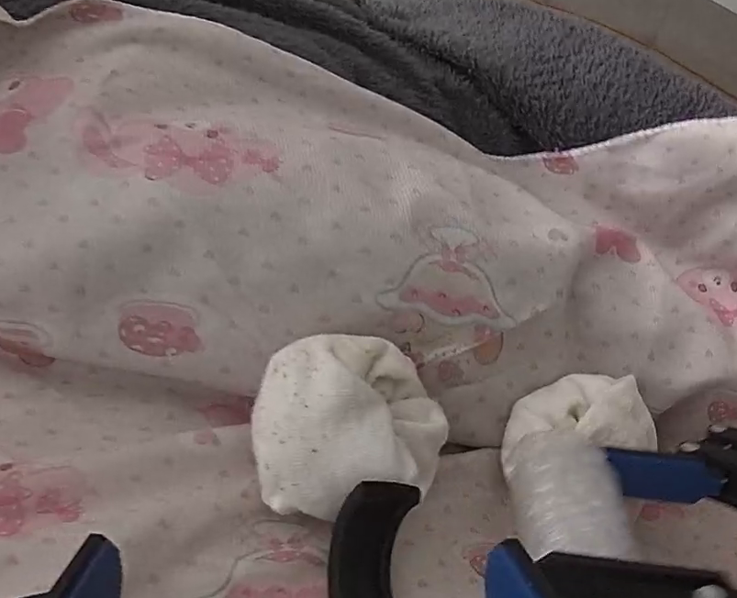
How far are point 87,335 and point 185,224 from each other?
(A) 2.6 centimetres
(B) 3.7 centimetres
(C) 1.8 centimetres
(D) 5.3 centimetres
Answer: D
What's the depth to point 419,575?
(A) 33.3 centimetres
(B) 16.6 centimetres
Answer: B
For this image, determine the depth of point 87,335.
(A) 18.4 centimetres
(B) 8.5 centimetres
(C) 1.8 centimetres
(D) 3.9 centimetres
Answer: A
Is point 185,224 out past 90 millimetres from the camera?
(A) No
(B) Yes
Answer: B
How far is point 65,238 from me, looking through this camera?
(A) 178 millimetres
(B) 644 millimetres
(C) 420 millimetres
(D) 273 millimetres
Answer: A
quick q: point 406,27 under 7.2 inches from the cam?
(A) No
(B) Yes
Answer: A
